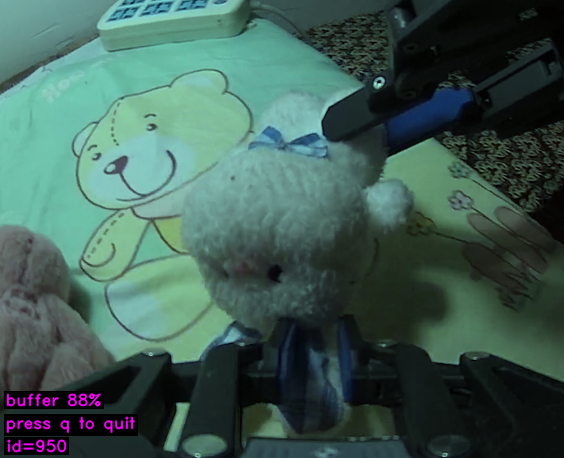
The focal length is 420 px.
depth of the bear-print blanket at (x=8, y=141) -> Roughly 0.324 metres
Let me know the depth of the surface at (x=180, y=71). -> Roughly 0.362 metres
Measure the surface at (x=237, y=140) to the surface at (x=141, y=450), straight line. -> Roughly 0.265 metres
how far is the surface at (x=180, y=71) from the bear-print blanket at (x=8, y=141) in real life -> Roughly 0.178 metres
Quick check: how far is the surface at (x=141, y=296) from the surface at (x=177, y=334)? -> Roughly 0.034 metres
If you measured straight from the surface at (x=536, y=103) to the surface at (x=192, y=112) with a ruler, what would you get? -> Roughly 0.256 metres
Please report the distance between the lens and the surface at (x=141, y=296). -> Roughly 0.231 metres
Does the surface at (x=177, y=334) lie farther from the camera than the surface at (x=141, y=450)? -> Yep
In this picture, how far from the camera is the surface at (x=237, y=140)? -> Roughly 0.303 metres
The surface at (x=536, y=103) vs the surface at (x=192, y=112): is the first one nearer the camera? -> Yep
